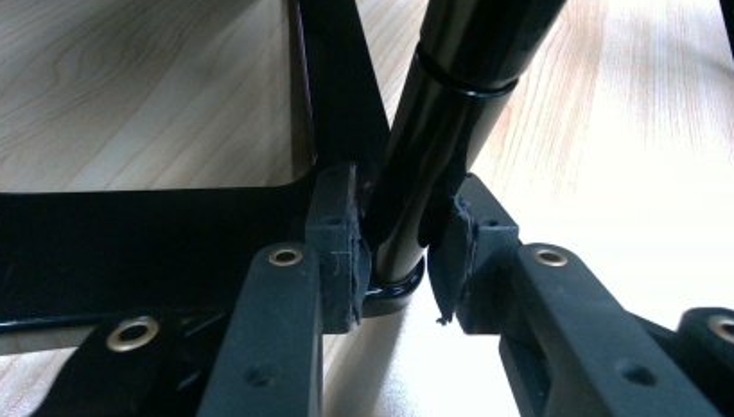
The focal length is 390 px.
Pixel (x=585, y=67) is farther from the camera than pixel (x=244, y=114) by 6 centimeters.
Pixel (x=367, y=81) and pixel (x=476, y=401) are 12 centimeters apart.
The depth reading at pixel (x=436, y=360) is 11 centimeters.
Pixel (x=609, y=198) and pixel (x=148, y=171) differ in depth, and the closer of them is pixel (x=148, y=171).
